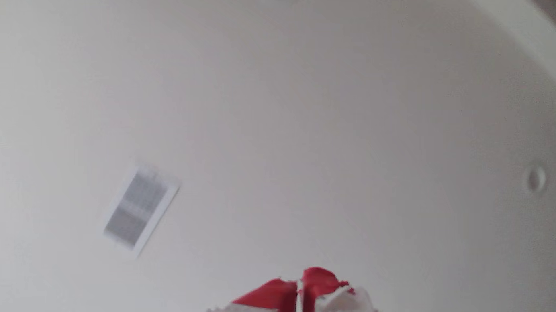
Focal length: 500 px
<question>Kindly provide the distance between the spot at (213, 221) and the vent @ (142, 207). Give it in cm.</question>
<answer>Approximately 15.2 cm.</answer>
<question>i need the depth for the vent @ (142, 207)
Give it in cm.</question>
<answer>Approximately 99.4 cm.</answer>
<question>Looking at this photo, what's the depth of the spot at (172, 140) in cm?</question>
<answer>Approximately 100.8 cm.</answer>
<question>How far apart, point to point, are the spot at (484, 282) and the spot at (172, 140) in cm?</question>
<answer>Approximately 79.9 cm.</answer>
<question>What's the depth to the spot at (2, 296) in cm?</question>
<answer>Approximately 93.9 cm.</answer>
